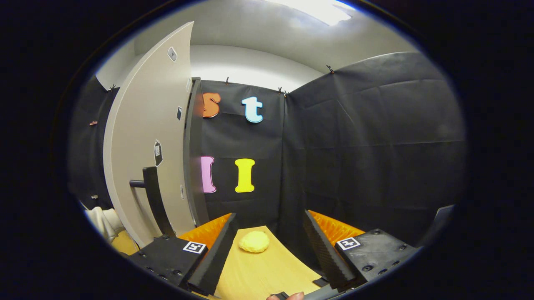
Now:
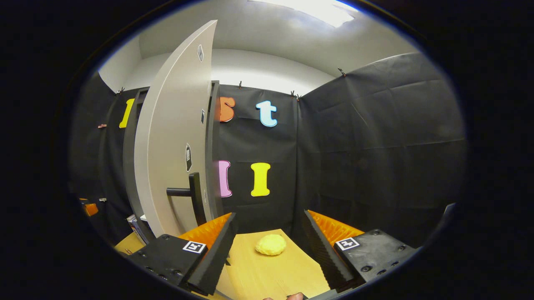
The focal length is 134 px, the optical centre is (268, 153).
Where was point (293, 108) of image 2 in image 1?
[280, 104]
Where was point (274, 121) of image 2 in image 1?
[260, 117]
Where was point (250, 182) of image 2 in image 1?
[234, 178]
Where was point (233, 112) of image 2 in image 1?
[219, 108]
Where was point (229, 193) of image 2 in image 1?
[213, 189]
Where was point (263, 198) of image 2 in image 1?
[247, 194]
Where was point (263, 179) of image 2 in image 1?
[247, 175]
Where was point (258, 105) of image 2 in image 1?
[243, 101]
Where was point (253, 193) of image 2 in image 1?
[237, 189]
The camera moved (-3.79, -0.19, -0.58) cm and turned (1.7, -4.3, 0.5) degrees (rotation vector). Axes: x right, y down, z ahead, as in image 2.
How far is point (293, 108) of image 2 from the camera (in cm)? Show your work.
Match in image 1: (280, 104)
Lens distortion: too large to triangulate
Estimated depth ≈ 107.8 cm
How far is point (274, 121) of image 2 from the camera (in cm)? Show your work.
Match in image 1: (260, 117)
Lens distortion: too large to triangulate
Estimated depth ≈ 98.9 cm
